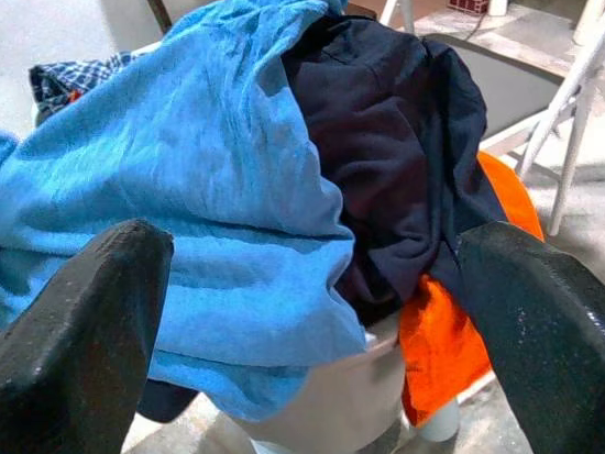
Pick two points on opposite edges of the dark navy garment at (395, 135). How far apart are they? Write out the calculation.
True size ≈ 14.5 cm
Opposite edges: (368, 19), (428, 270)
Size in pixels = √((428 - 368)² + (270 - 19)²) = 258 px
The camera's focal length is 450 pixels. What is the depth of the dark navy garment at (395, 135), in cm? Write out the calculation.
Depth = focal length · true size / size in pixels = 450 · 14.5 / 258 = 25.3 cm
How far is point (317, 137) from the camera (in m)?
0.221
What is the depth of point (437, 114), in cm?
24.2
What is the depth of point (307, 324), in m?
0.206
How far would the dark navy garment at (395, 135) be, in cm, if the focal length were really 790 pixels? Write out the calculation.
Depth = focal length · true size / size in pixels = 790 · 14.5 / 258 = 44.4 cm
